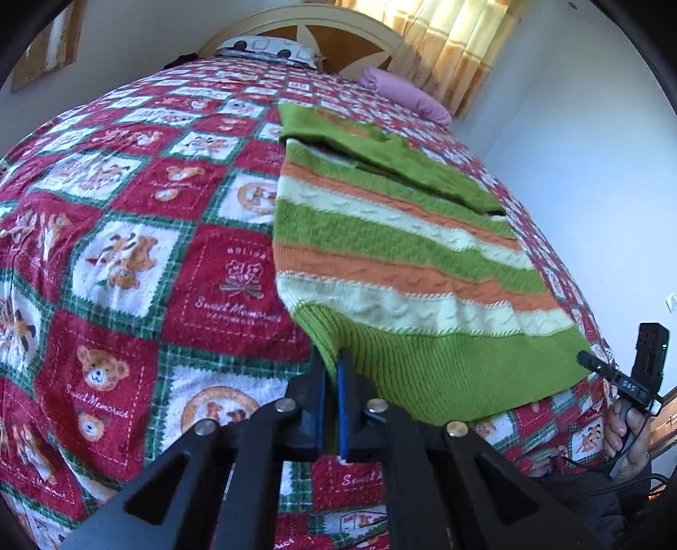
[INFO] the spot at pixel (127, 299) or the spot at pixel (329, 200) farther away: spot at pixel (329, 200)
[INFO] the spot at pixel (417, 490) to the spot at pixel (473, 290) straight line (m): 0.241
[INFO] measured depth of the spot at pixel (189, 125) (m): 0.272
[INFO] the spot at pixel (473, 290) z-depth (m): 0.243
